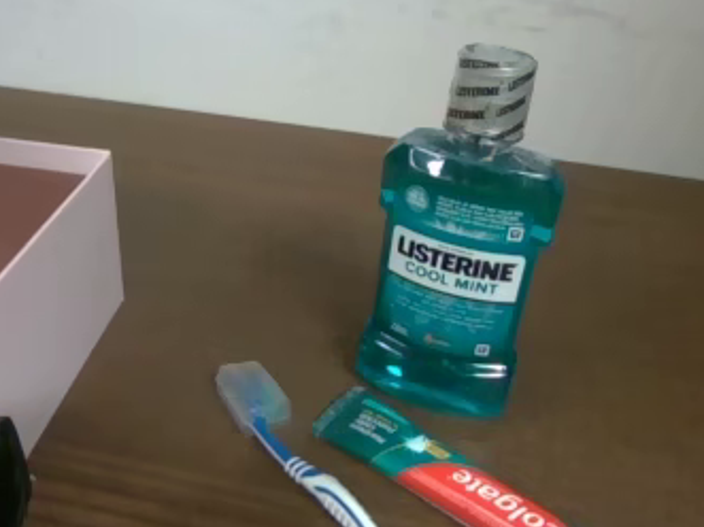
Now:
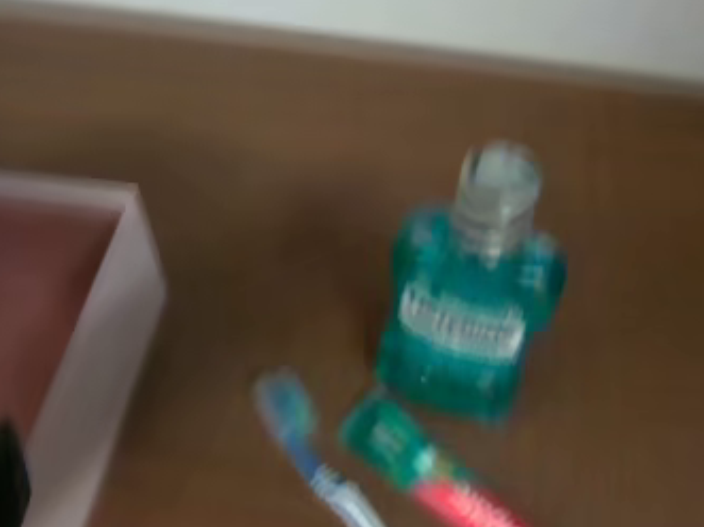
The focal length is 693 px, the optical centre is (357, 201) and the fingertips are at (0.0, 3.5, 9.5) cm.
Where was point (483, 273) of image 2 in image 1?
[480, 174]
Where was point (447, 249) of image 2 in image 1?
[441, 147]
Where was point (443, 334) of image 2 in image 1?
[437, 274]
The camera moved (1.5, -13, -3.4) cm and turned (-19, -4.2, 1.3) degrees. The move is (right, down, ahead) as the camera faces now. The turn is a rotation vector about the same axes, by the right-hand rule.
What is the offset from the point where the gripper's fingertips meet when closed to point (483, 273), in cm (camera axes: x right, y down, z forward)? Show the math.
Match in image 1: (480, 174)
Lens distortion: small
With the camera's turn undone = (480, 174) rotated by (19, 4.2, -1.3) degrees = (541, -75)
Disparity in y = -75 - 273 = -348 px
Pixels from centre = -75 - 201 = -276 px
Depth = (focal length * move down - pixels from centre * move ahead) / disparity = (693 * (-13) - (-276) * (-3.4)) / (-348) = (-9009 - 938.4) / (-348) = -9947.4 / (-348) = 28.6 cm
Right of the camera = (x - centre x) * depth / focal length = (483 - 357) * 28.6 / 693 = 5.2 cm
Down from the camera = (y - centre y) * depth / focal length = (273 - 201) * 28.6 / 693 = 3.0 cm
From the fingertips = (right, down, depth) - fingertips = (5.2, 3.0, 28.6) - (0.0, 3.5, 9.5) = (5.2, -0.5, 19.1) cm
Is that point where the fingertips would close? no
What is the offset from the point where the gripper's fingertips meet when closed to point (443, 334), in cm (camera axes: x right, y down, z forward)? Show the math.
Match in image 1: (437, 274)
Lens distortion: small
With the camera's turn undone = (437, 274) rotated by (19, 4.2, -1.3) degrees = (491, 38)
Disparity in y = 38 - 334 = -296 px
Pixels from centre = 38 - 201 = -163 px
Depth = (focal length * move down - pixels from centre * move ahead) / disparity = (693 * (-13) - (-163) * (-3.4)) / (-296) = (-9009 - 554.2) / (-296) = -9563.2 / (-296) = 32.3 cm
Right of the camera = (x - centre x) * depth / focal length = (443 - 357) * 32.3 / 693 = 4.0 cm
Down from the camera = (y - centre y) * depth / focal length = (334 - 201) * 32.3 / 693 = 6.2 cm
From the fingertips = (right, down, depth) - fingertips = (4.0, 6.2, 32.3) - (0.0, 3.5, 9.5) = (4.0, 2.7, 22.8) cm
Is that point where the fingertips would close? no
